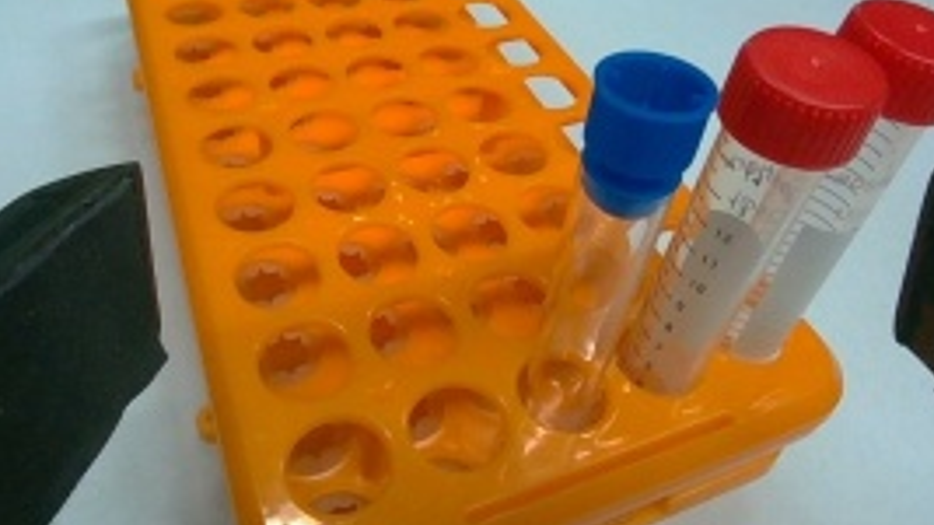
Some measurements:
Is the 2.5 centimetres finger gap too small to fit the blue cap at (652,103)?
Nope
The orange rack at (369,92) is the target. Does the red cap at (806,85) need to go farther from the camera or closer to it to reach it? Answer with one word.
Farther
Would a person carrying the red cap at (806,85) over to the blue cap at (652,103) have to move it toward the right or the left side of the photo?
Left
Is the red cap at (806,85) narrow enough to fit between the fingers when they open to 3 centimetres?
Yep
Which direction, right or left, would a robot push the orange rack at (369,92) to get it to the blue cap at (652,103)?
Right
From the camera's point of view, does the blue cap at (652,103) need to move closer or farther to get to the orange rack at (369,92)?
Farther
